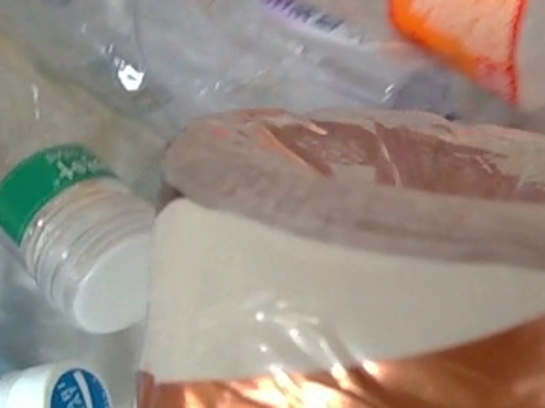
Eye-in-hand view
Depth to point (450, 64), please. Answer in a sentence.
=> The depth is 19.2 cm.
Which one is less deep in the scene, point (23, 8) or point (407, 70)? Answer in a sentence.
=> That's point (407, 70).
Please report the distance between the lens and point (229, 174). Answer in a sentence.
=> I'd estimate 6.5 cm.
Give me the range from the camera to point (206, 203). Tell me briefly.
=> Approximately 6.2 cm.
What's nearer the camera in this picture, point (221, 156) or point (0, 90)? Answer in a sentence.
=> Point (221, 156) sits closer.
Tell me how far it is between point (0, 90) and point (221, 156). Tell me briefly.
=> roughly 21.0 cm
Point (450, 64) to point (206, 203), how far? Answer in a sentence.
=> The distance is about 14.5 cm.
